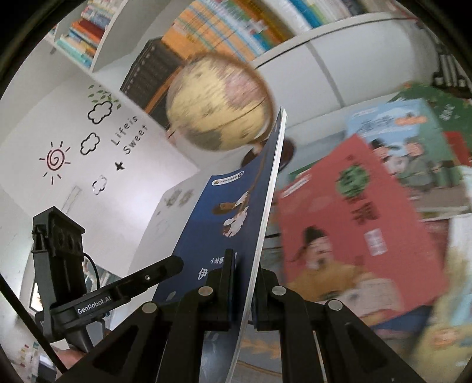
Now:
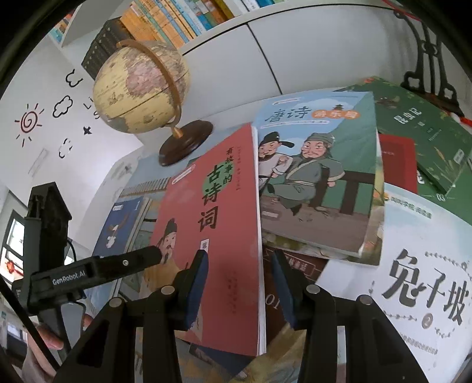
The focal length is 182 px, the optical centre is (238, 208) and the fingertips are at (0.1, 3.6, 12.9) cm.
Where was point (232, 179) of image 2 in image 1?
[371, 178]
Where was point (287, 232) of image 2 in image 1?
[429, 206]
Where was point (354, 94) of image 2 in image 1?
[412, 101]
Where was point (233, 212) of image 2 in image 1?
[389, 202]
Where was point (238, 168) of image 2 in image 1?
[370, 170]
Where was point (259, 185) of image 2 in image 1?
[394, 180]
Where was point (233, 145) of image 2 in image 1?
[351, 153]
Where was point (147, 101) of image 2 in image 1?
[248, 113]
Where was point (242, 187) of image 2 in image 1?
[385, 183]
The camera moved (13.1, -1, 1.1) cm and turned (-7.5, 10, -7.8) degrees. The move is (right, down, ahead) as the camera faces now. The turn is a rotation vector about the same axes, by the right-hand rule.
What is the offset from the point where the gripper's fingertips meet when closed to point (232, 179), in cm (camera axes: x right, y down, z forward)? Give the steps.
Match in image 1: (371, 178)
Lens distortion: too large to triangulate
Depth ~ 17.2 cm
Right of the camera = (x - centre x) * depth / focal length = (232 - 238) * 17.2 / 182 = -0.6 cm
Down from the camera = (y - centre y) * depth / focal length = (179 - 208) * 17.2 / 182 = -2.7 cm
Offset = (right, down, depth) - fingertips = (-0.6, -2.7, 17.2) - (0.1, 3.6, 12.9) = (-0.7, -6.3, 4.3) cm
Between the fingers? no
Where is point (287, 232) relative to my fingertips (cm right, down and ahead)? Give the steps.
Match in image 1: (429, 206)
Lens distortion: too large to triangulate
Depth ~ 12.0 cm
Right of the camera ~ 3.4 cm
Down from the camera ~ 1.6 cm
Offset = (right, down, depth) - fingertips = (3.4, 1.6, 12.0) - (0.1, 3.6, 12.9) = (3.3, -2.0, -0.9) cm
Between the fingers? no
